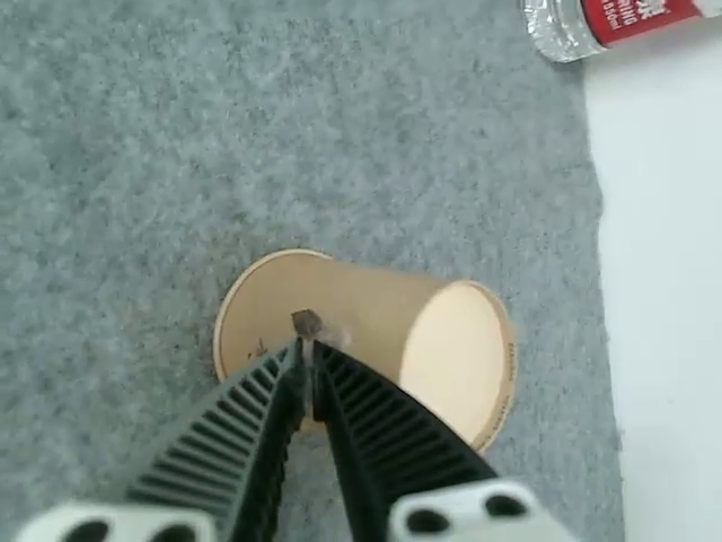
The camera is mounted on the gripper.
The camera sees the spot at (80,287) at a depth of 6.2 inches.
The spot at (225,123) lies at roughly 7.2 inches from the camera.
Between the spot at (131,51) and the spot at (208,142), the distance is 1.4 inches.
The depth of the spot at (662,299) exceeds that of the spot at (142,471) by 12.5 inches.
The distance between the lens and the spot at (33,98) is 5.7 inches.
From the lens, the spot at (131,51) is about 6.4 inches away.
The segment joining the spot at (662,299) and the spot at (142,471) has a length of 16.6 inches.
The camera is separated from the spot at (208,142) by 7.1 inches.
